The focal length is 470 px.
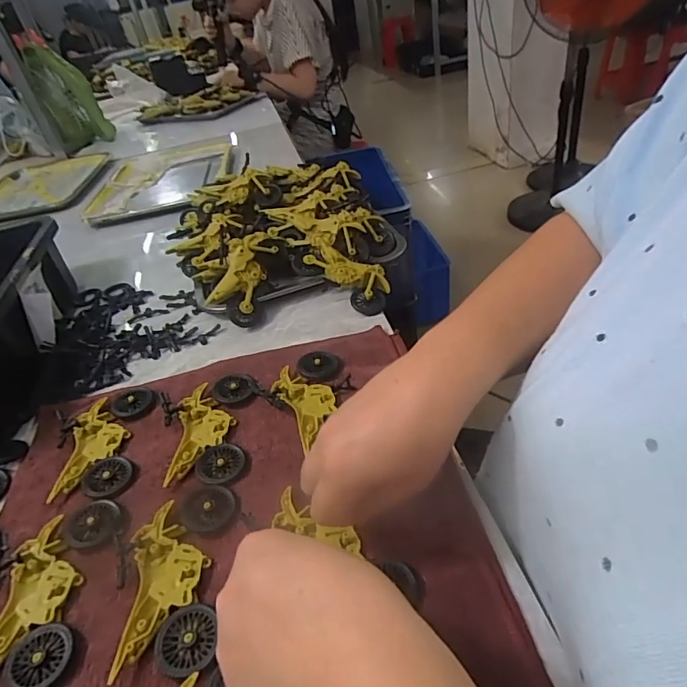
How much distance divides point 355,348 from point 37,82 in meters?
1.412

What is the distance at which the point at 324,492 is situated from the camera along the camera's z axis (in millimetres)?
262

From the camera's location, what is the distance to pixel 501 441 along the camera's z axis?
0.936 ft

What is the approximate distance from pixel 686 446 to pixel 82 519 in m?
0.366

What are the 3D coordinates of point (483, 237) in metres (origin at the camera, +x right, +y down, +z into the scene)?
(0.706, -0.535, 2.376)

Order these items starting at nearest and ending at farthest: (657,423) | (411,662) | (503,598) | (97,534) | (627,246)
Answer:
(411,662) < (657,423) < (627,246) < (503,598) < (97,534)

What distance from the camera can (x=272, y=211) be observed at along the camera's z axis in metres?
0.637

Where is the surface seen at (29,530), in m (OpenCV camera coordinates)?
(-0.231, 0.137, 0.354)

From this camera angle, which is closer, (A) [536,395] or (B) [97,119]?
(A) [536,395]

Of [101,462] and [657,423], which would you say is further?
[101,462]

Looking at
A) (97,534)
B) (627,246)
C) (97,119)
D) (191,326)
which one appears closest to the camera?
(627,246)

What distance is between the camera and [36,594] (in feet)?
1.006

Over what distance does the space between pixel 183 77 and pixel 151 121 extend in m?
0.368

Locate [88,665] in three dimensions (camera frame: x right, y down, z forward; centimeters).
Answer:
(-14.6, 18.5, 27.5)

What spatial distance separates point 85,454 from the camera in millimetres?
399

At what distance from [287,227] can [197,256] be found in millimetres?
119

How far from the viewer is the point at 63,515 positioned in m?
0.353

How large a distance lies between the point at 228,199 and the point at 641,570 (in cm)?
63.0

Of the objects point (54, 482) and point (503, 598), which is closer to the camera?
point (503, 598)

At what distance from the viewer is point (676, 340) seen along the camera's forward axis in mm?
180

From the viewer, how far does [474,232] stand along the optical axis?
2404 mm

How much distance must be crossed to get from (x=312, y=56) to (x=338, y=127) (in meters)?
0.309

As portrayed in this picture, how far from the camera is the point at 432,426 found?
25.4 cm
